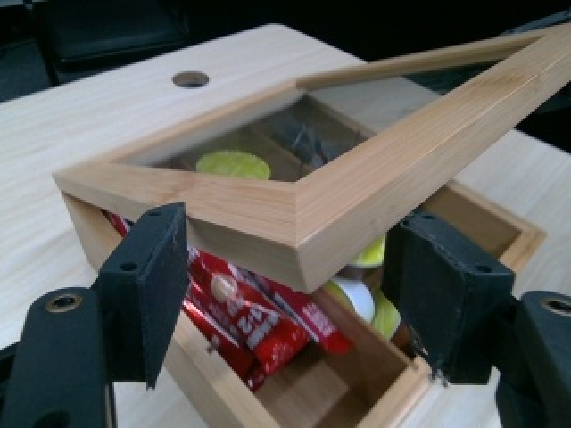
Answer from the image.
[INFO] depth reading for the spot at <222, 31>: 1676mm.
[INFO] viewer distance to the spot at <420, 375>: 184mm.
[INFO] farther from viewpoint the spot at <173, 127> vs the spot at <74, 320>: The spot at <173, 127>.
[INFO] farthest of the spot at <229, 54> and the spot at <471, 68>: The spot at <229, 54>.
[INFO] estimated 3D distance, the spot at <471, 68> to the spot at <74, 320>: 247mm.
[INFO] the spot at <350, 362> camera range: 229mm.
